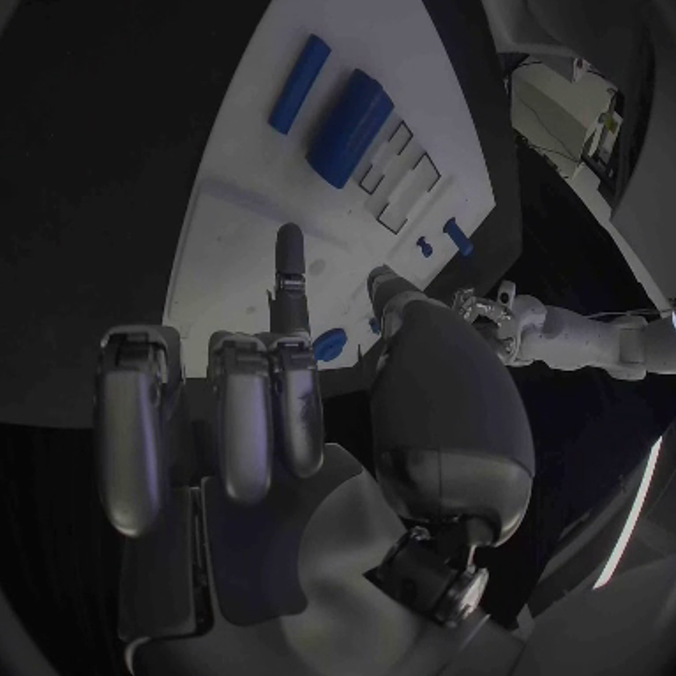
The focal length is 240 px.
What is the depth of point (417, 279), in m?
0.349
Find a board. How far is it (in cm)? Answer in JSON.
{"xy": [285, 186], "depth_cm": 17.0}
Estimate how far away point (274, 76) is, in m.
0.115
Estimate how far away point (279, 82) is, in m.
0.118
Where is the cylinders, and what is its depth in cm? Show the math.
Location: (348, 119)
Edge pixels: (319, 173), (376, 84)
Size in the image = √((376 − 319)² + (173 − 84)²) = 106 px
Real size ≈ 5.9 cm
Distance = focal length × real size / size in the image = 240 × 5.9 / 106 = 13.4 cm
